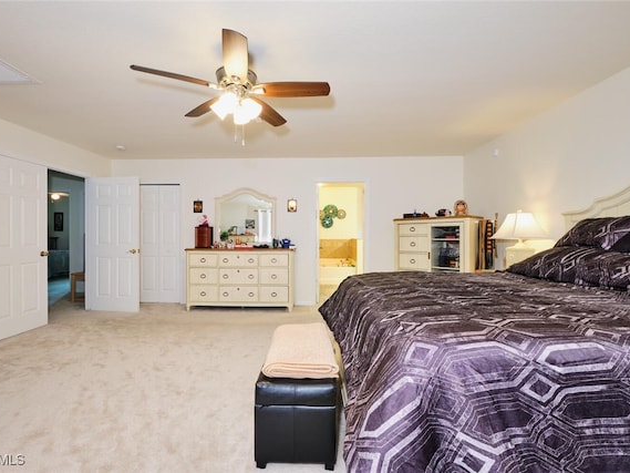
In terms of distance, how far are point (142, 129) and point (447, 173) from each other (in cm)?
436

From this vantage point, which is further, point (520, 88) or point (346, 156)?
point (346, 156)

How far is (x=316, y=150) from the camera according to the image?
461 cm

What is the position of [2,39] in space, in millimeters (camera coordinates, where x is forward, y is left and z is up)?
(1900, 1948, 1229)

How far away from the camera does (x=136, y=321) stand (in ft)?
13.0

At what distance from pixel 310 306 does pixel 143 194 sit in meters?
3.31

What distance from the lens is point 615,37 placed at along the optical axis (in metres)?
2.07

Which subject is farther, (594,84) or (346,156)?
(346,156)

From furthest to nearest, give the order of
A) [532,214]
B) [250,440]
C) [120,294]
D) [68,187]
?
[68,187] → [120,294] → [532,214] → [250,440]

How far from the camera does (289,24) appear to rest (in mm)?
1838

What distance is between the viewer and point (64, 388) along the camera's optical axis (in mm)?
2193

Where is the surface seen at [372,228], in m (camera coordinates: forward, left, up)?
(5.11, -0.91, 0.13)

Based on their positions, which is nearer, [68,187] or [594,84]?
[594,84]

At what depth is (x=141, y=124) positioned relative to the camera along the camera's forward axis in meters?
3.46

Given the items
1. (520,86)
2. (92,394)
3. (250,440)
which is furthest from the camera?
(520,86)

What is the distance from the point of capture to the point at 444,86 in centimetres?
267

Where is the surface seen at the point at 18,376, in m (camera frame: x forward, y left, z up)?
(2.38, 2.31, -1.09)

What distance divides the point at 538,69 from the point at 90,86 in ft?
11.5

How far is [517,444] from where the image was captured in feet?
3.19

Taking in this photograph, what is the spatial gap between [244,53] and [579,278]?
2368 millimetres

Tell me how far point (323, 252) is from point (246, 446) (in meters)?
6.03

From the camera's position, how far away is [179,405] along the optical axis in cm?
200

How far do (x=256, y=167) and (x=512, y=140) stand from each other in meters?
3.50
